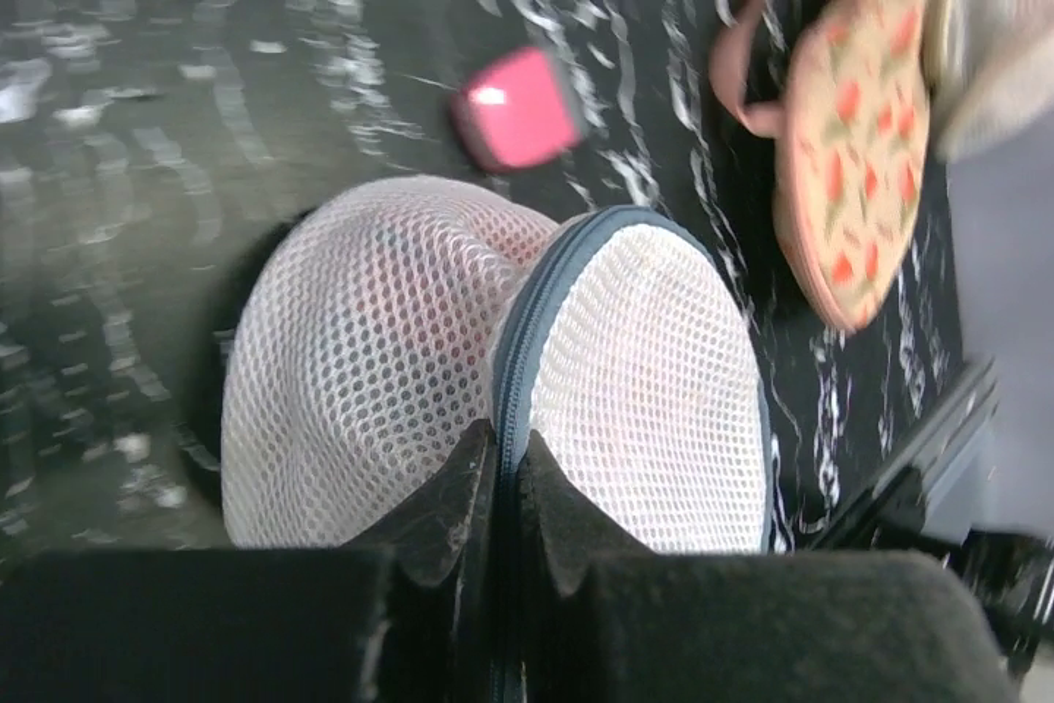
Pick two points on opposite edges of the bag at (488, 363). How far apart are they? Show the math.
Real size ≈ 17.2 cm
Edges: (229, 360), (755, 367)
Apparent size = √((755 - 229)² + (367 - 360)²) = 526 px
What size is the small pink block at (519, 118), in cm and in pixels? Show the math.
Real size ≈ 4.5 cm
Edges: (492, 65), (543, 162)
Apparent size = √((543 - 492)² + (162 - 65)²) = 110 px
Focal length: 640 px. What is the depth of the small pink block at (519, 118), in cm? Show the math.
Depth = focal length × real size / apparent size = 640 × 4.5 / 110 = 26.2 cm
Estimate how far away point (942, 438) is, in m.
0.618
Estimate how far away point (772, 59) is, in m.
0.400
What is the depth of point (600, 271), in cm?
16.3
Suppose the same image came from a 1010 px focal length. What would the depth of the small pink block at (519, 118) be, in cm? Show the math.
Depth = focal length × real size / apparent size = 1010 × 4.5 / 110 = 41.3 cm
